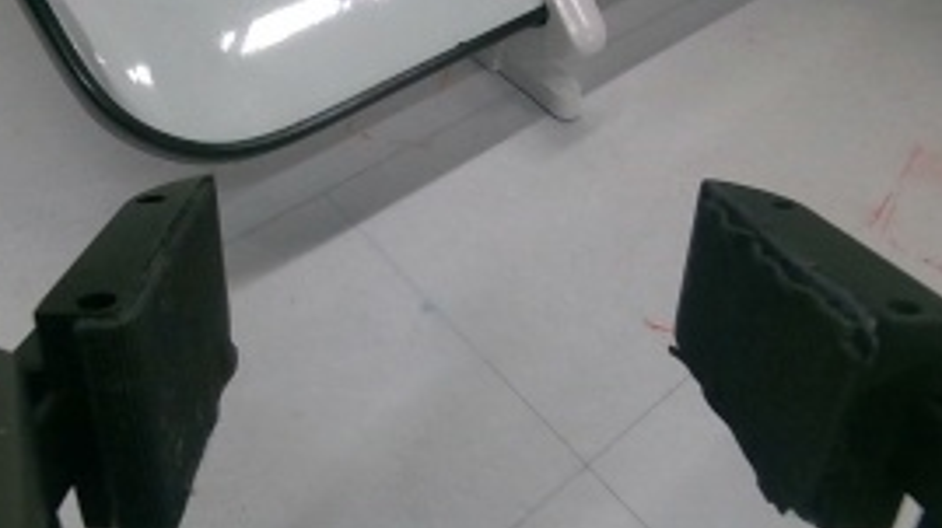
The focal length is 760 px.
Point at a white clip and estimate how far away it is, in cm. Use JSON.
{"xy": [537, 57], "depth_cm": 20.6}
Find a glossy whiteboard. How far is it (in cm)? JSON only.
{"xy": [243, 5], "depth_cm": 15.7}
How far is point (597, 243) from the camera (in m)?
0.19
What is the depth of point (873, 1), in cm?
26.7
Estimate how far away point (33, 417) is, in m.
0.07
